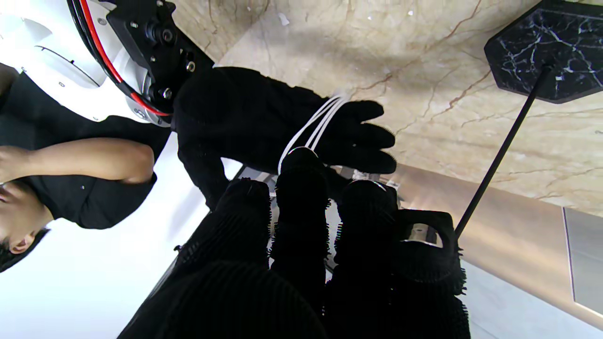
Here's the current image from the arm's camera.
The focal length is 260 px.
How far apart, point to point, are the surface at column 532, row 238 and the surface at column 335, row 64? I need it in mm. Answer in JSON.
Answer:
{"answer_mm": 430}
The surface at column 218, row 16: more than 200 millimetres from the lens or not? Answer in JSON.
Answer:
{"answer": true}
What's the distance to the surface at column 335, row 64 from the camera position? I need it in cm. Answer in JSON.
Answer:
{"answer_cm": 41.2}
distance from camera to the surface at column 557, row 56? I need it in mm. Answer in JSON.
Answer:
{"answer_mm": 195}
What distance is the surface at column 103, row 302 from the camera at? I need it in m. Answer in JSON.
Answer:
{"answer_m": 1.034}
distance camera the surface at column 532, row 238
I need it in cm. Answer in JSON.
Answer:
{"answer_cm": 41.9}
